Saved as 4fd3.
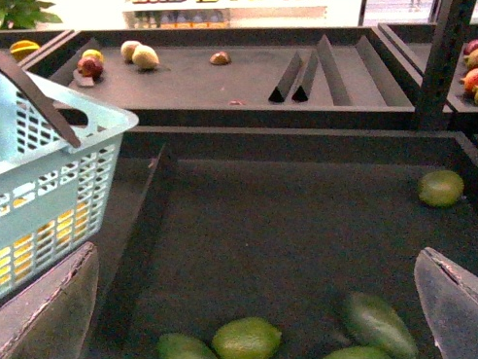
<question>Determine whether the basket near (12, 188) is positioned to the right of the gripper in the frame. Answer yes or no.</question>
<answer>no</answer>
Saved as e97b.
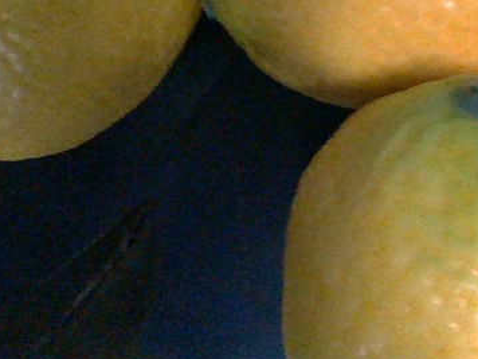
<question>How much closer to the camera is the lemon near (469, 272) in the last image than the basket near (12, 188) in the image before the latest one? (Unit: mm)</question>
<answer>298 mm</answer>
